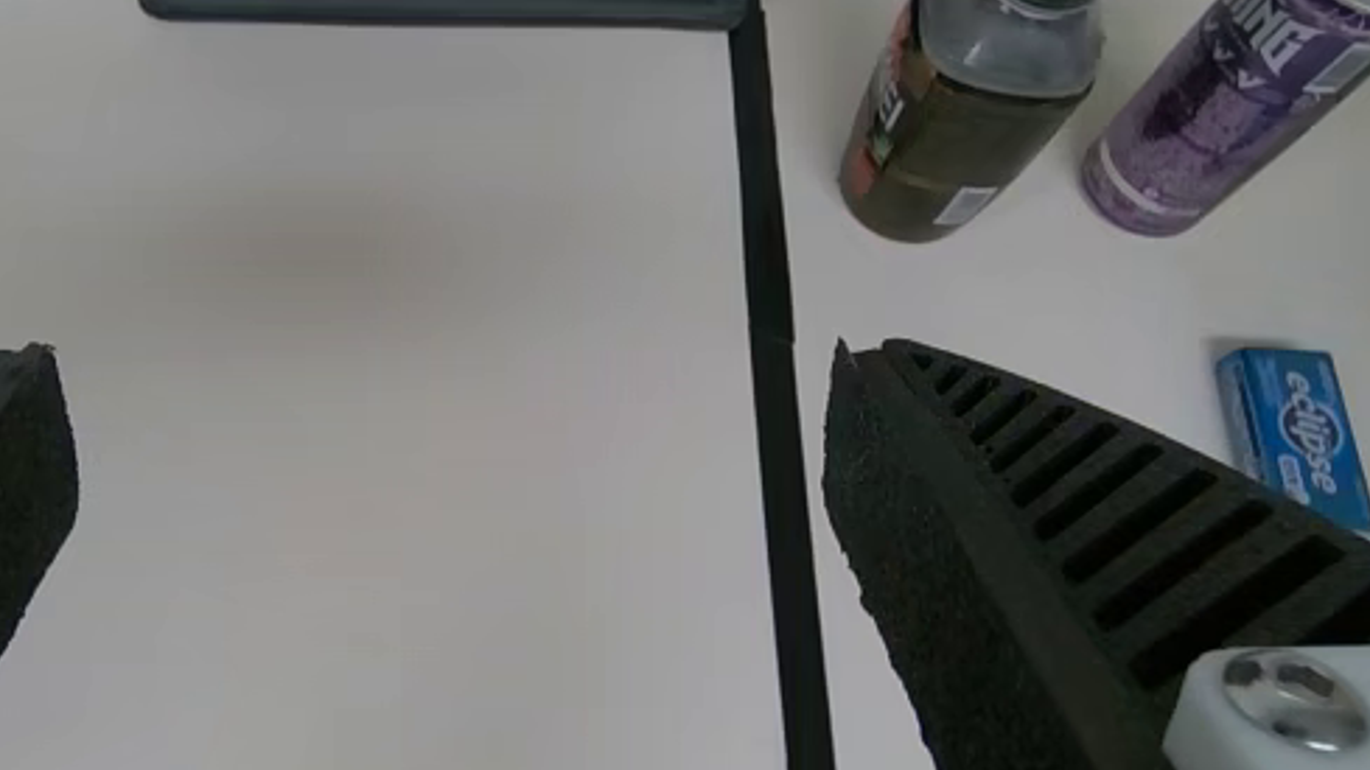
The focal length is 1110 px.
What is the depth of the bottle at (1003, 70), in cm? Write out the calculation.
Physical span ≈ 6.9 cm
Edges: (898, 24), (1077, 103)
Apparent span = √((1077 − 898)² + (103 − 24)²) = 196 px
Distance = focal length × physical span / apparent span = 1110 × 6.9 / 196 = 39.1 cm
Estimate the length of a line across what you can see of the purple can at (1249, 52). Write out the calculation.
Physical span ≈ 5.7 cm
Edges: (1211, 8), (1311, 125)
Apparent span = √((1311 − 1211)² + (125 − 8)²) = 154 px
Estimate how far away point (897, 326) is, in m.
0.478
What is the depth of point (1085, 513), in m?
0.083
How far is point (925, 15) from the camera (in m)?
0.396
